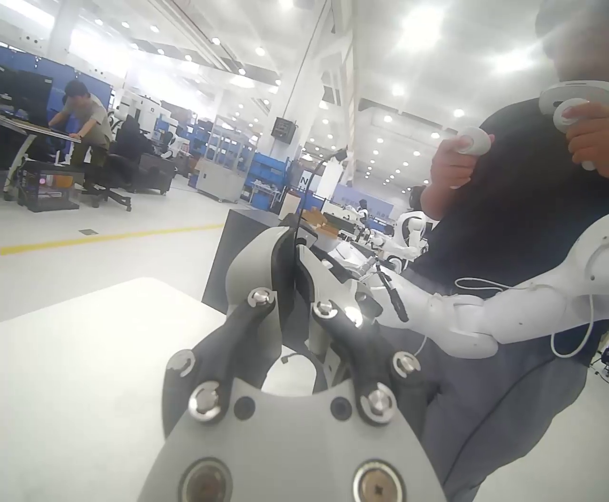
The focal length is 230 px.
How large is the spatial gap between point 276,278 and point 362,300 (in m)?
0.133

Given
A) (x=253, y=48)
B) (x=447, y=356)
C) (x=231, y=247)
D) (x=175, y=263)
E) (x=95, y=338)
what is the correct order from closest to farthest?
(x=95, y=338)
(x=447, y=356)
(x=231, y=247)
(x=175, y=263)
(x=253, y=48)

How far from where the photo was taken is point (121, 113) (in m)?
3.184

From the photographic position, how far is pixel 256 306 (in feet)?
0.286

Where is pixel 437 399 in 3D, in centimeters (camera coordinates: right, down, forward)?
(34.2, 36.0, 52.7)

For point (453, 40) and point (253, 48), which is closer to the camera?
point (453, 40)

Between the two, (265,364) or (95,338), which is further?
(95,338)

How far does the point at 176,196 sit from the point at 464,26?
19.659ft

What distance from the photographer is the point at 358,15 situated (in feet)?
13.783

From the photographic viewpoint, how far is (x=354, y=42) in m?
4.855

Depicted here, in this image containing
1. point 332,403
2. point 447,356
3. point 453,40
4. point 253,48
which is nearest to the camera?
point 332,403

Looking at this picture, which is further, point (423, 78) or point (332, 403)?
point (423, 78)

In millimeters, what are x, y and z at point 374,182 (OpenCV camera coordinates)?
(2433, -2106, 7017)

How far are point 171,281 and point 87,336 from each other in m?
1.594

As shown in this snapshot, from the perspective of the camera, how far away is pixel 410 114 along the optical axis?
6001mm

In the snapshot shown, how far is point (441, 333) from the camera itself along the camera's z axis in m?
0.412

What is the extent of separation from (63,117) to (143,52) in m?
4.282

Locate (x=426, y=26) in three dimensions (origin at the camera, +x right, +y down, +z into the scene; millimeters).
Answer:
(2364, -4086, 3784)

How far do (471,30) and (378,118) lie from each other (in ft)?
10.125

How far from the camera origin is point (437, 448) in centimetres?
48.3

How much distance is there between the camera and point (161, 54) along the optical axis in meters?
4.946

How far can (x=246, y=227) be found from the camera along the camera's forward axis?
2.931ft

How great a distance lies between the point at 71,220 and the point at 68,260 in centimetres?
82.0
